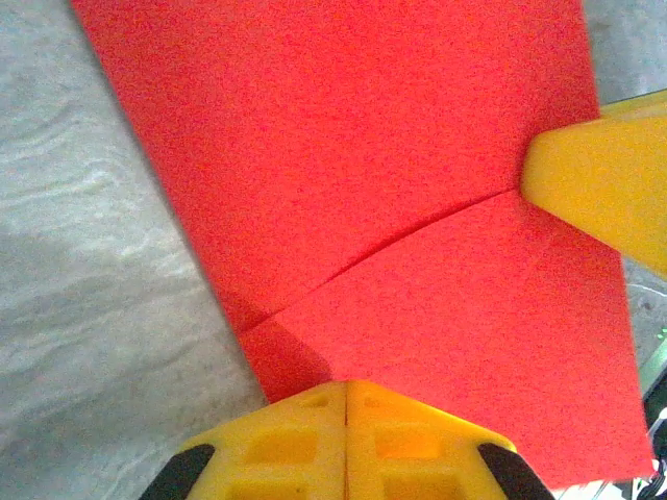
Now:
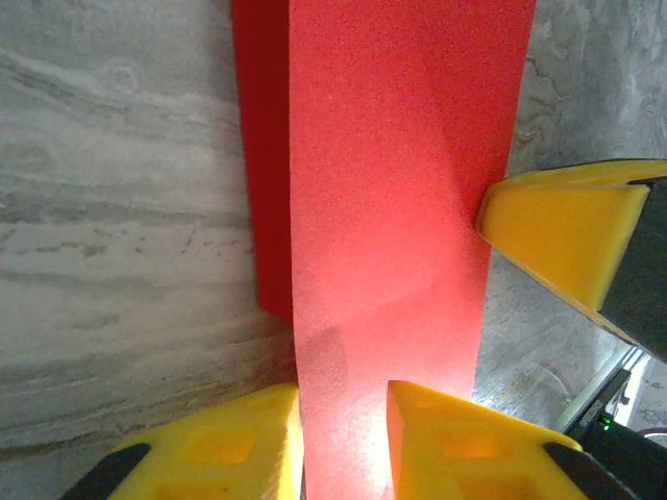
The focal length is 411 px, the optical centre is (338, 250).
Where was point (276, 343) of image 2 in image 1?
moved
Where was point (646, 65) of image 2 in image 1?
out of view
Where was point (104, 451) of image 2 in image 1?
on the gripper
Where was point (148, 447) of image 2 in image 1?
on the gripper
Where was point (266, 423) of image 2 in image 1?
on the gripper
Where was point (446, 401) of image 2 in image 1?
on the gripper
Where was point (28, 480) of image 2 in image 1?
out of view
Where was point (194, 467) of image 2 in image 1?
on the gripper
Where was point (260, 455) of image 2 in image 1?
on the gripper
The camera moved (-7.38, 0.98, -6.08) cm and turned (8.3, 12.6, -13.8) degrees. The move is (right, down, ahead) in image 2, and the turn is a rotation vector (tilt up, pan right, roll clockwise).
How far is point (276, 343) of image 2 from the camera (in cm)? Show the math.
Same point in image 1: it moved, so can't triangulate
Depth ~ 9.4 cm
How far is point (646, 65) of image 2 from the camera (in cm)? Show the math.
Same point in image 1: out of view, so can't triangulate
Depth ~ 20.0 cm
